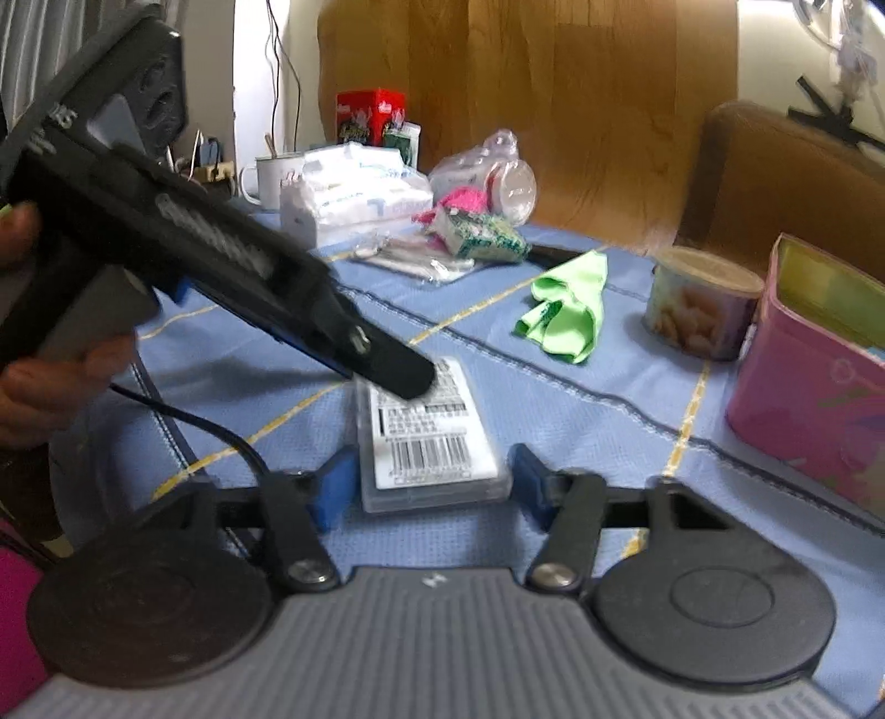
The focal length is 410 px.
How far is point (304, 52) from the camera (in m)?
0.697
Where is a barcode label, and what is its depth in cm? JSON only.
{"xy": [437, 453], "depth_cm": 12.6}
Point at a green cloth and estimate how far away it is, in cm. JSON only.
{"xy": [567, 321], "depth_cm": 24.4}
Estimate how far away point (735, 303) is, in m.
0.206
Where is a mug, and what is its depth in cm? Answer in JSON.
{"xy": [271, 171], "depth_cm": 53.2}
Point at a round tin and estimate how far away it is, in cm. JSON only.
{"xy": [702, 303], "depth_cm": 21.8}
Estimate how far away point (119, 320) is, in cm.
10.7
